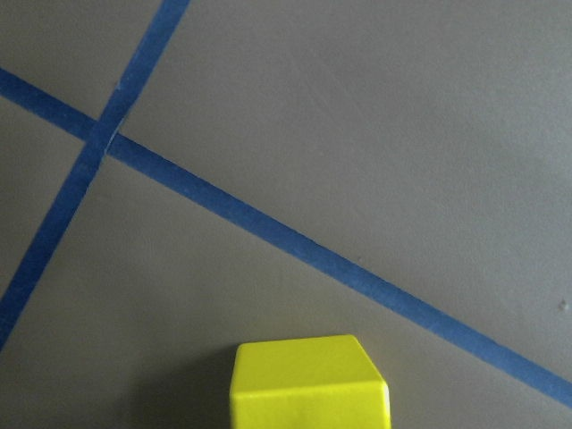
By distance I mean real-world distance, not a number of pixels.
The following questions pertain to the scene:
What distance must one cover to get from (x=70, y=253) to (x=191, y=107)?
7.8cm

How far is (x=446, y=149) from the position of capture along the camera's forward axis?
17.6 cm

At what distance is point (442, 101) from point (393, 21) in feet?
0.129

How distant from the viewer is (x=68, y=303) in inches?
6.75

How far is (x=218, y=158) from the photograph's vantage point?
0.172 metres

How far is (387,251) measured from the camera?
6.91 inches

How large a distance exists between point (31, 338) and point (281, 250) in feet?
0.358

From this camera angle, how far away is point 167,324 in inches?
6.82

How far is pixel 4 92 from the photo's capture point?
16.8 cm

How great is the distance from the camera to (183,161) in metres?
0.172

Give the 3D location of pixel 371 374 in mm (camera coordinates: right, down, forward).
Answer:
(27, 51, 134)

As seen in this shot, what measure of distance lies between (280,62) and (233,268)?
0.288 ft

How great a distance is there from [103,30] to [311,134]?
0.311 feet

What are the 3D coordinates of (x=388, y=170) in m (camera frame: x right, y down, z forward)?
(0.043, -0.020, 0.175)

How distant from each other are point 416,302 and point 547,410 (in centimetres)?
7.6

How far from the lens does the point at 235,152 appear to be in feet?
0.565

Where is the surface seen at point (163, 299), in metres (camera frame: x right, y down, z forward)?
(-0.051, 0.034, 0.173)

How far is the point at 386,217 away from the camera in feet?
0.575
